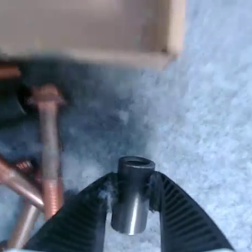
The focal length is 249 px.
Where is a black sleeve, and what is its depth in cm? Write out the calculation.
Location: (130, 207)
Opposite edges: (127, 234), (139, 157)
Apparent span = √((139 − 127)² + (234 − 157)²) = 78 px
Physical span ≈ 3.6 cm
Depth = focal length × physical span / apparent span = 249 × 3.6 / 78 = 11.5 cm
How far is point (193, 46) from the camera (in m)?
0.129
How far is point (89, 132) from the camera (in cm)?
13.3
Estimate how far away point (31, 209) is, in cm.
13.0
